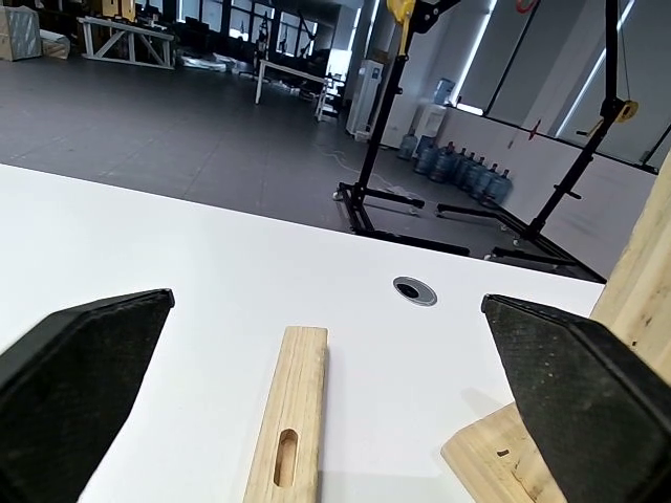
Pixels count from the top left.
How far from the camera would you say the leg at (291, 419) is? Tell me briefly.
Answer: In camera coordinates, the leg at (291, 419) has a depth of 18.8 centimetres.
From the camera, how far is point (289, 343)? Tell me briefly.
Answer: Along the camera's viewing axis, point (289, 343) is 24.1 centimetres out.
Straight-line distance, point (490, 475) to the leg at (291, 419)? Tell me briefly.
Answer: Measured in 3D, the distance from point (490, 475) to the leg at (291, 419) is 12.2 centimetres.
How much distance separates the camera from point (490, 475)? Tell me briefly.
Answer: The distance between the lens and point (490, 475) is 19.0 centimetres.
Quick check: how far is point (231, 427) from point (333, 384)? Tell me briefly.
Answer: From point (231, 427) to point (333, 384) it is 8.1 centimetres.
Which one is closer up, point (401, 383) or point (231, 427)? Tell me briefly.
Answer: Weighing point (401, 383) against point (231, 427) for camera distance, the nearer is point (231, 427).
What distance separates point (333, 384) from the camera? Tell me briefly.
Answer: Point (333, 384) appears at a camera distance of 24.9 centimetres.
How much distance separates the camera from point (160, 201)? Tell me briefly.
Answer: Point (160, 201) sits 40.1 centimetres from the camera.
